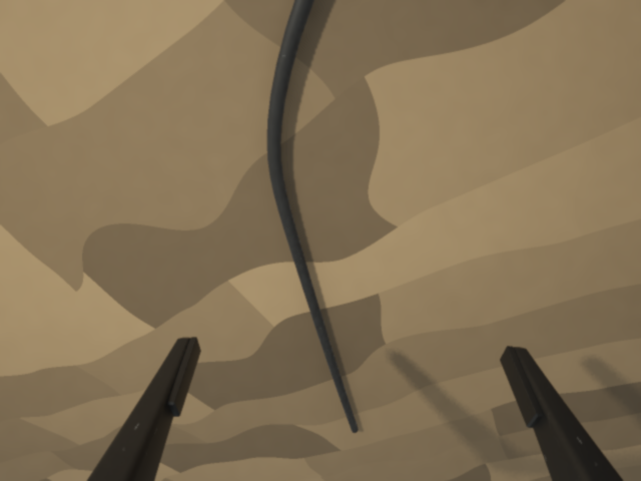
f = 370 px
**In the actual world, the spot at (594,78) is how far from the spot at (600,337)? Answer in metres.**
0.170

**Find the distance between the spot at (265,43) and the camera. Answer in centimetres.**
13.8

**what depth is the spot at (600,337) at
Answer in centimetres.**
23.5

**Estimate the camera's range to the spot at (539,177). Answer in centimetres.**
16.8

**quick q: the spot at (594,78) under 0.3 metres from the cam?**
yes

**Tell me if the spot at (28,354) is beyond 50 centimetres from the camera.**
no

